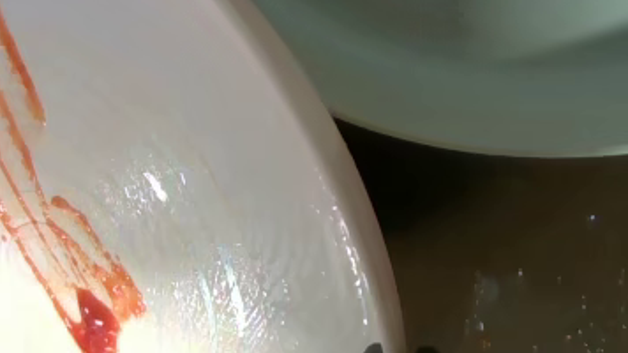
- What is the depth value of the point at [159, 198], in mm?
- ~120 mm
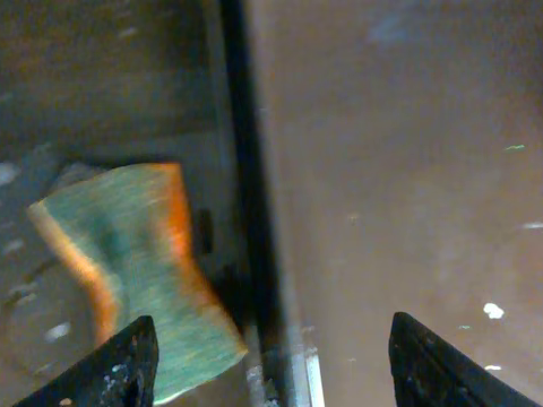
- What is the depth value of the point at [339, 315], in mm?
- ~183 mm
